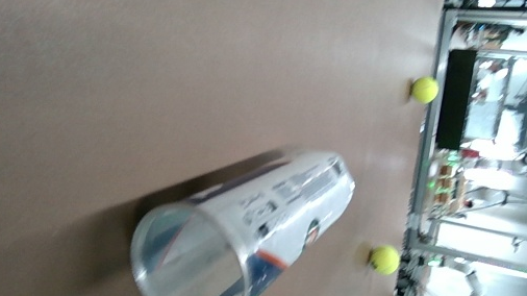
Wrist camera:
<question>How much is the width of the can located at column 208, row 250? Measure in centimetres.</question>
<answer>6.4 centimetres</answer>
